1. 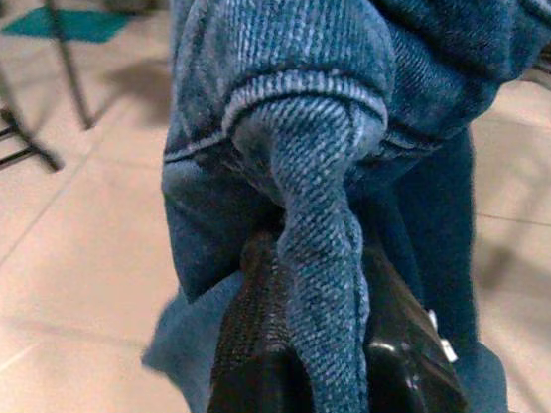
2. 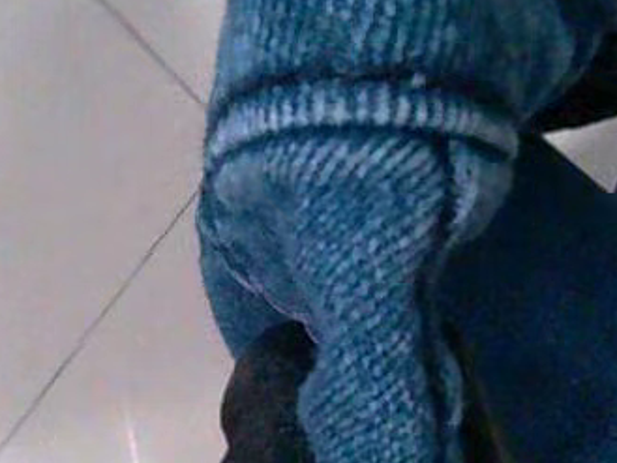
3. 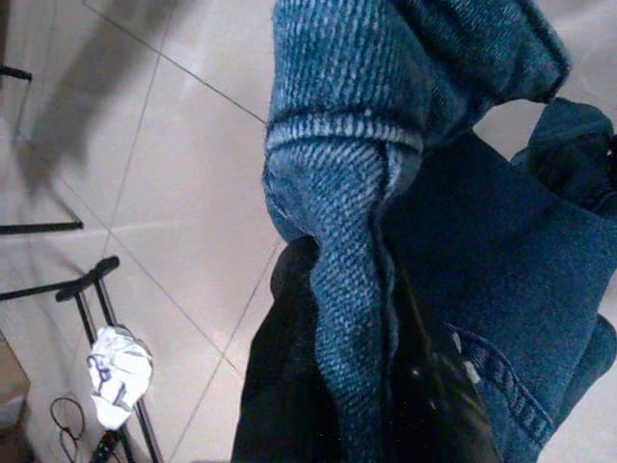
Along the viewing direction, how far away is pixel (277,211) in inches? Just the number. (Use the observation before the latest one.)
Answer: 2.5
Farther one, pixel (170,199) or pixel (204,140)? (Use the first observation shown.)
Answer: pixel (170,199)
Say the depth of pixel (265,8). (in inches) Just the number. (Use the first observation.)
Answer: 2.2
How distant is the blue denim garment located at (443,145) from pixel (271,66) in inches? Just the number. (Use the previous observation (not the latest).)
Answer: 0.6
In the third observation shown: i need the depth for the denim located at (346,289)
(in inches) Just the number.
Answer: 2.3
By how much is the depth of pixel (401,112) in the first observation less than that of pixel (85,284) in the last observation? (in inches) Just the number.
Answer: 42.6
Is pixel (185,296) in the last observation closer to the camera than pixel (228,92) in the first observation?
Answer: nope
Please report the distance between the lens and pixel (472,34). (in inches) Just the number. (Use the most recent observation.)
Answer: 3.8
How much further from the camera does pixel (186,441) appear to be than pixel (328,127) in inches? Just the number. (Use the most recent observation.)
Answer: 38.1
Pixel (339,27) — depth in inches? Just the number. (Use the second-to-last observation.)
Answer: 2.4
